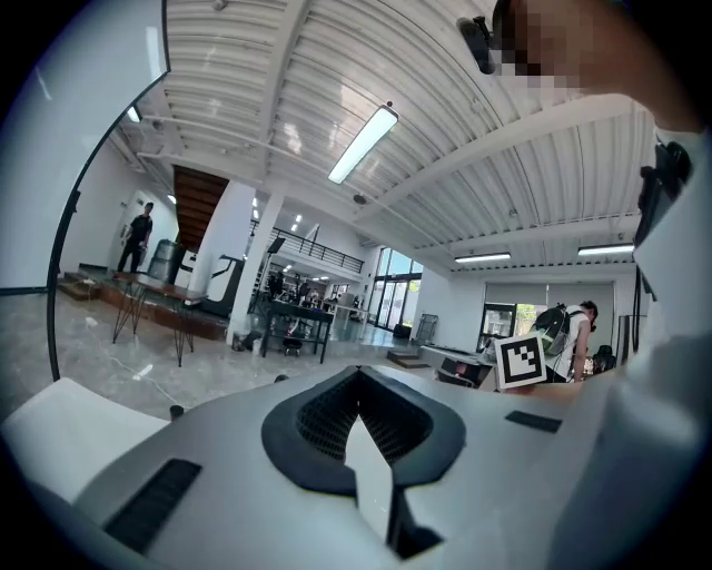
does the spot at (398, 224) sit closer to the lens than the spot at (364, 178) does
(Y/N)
N.
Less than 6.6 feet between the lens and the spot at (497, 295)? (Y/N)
N.
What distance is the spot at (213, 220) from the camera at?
~7.4 feet.
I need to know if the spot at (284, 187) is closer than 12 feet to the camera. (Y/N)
Y.
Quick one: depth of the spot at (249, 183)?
~7.9 feet.
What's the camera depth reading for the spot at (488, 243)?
~8.8 feet.
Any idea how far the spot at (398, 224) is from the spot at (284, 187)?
~7.7 feet.
